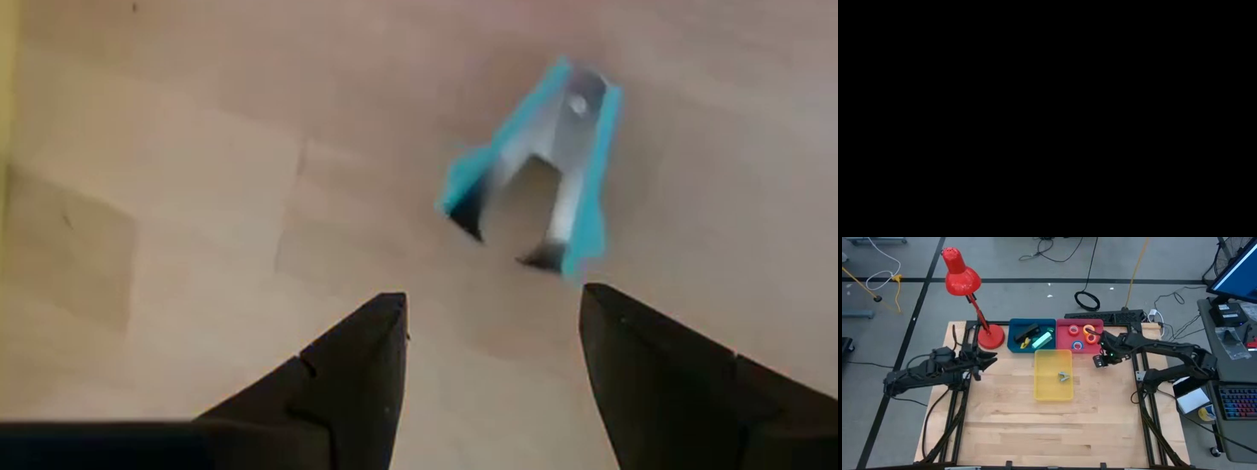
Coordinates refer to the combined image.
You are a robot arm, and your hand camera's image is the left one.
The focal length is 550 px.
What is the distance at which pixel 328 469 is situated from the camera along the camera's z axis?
0.058 m

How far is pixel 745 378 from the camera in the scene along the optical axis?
0.218ft

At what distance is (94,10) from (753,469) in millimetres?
207

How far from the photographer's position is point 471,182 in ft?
0.477

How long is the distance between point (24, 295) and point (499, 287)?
179 millimetres

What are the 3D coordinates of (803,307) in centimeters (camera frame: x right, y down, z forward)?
(11.2, 2.1, 15.7)

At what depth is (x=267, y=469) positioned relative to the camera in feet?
0.143

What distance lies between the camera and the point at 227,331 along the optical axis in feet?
0.658

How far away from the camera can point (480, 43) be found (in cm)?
15.6

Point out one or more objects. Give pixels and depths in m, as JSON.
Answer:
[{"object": "teal stapler remover", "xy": [570, 134], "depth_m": 0.142}]

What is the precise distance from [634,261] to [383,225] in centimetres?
7.8

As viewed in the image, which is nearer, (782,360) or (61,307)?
(782,360)

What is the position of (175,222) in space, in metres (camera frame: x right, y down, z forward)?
(-0.084, -0.004, 0.193)

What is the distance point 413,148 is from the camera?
168 mm

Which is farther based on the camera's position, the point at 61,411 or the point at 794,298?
the point at 61,411

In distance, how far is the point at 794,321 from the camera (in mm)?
158

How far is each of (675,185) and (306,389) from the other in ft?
0.421

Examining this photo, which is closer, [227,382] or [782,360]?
[782,360]
